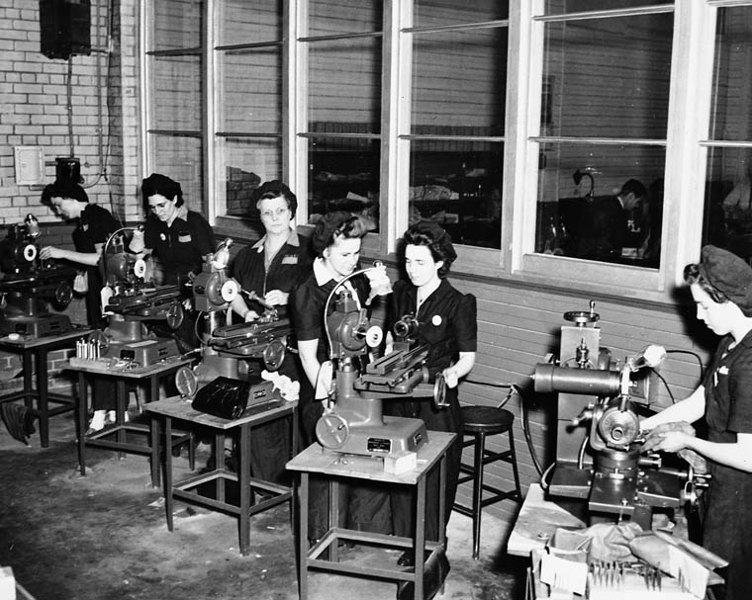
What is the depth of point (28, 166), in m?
7.312
